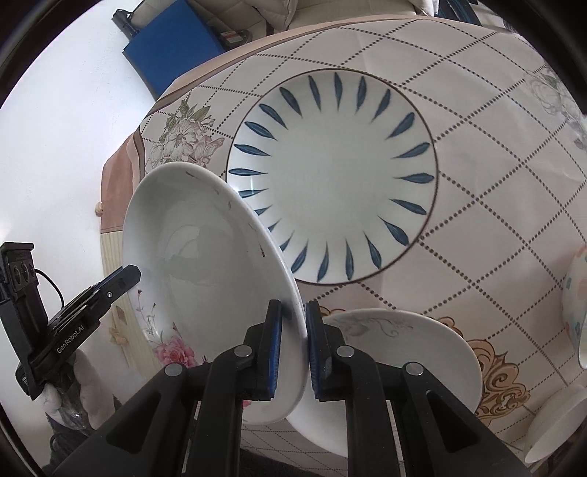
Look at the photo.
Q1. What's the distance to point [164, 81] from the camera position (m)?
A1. It's roughly 0.550 metres from the lens.

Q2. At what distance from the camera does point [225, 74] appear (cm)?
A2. About 22.5 centimetres.

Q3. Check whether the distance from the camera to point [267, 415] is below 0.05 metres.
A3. Nope.

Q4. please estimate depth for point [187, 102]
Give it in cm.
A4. Around 26.6 centimetres.

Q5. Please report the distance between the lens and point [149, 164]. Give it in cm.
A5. Somewhere near 33.2 centimetres.

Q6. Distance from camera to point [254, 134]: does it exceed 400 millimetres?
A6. Nope.

